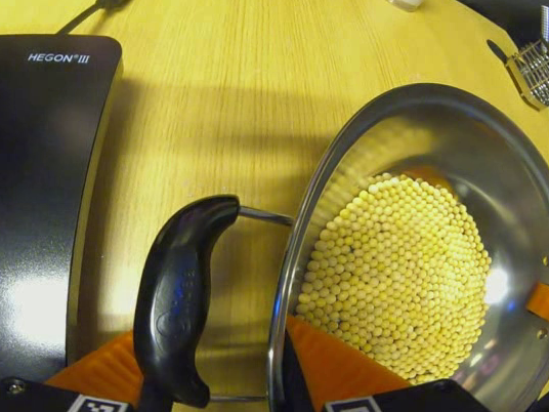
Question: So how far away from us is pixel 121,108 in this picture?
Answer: 7 inches

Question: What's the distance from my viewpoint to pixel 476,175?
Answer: 8 inches

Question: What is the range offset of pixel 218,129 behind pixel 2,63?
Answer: 3 inches

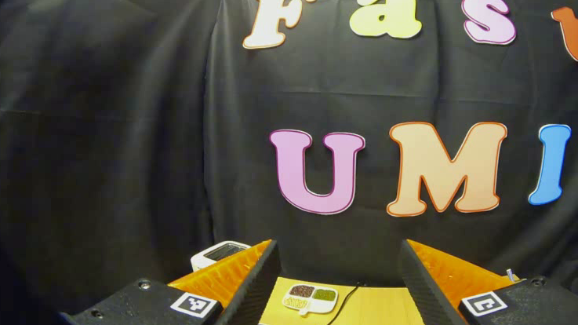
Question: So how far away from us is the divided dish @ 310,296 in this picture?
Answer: 27 inches

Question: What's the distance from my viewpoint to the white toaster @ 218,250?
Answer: 29 inches

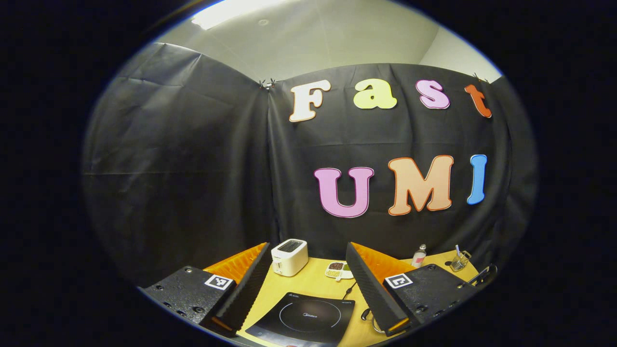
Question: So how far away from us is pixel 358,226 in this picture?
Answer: 31 inches

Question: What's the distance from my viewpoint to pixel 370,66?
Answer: 30 inches

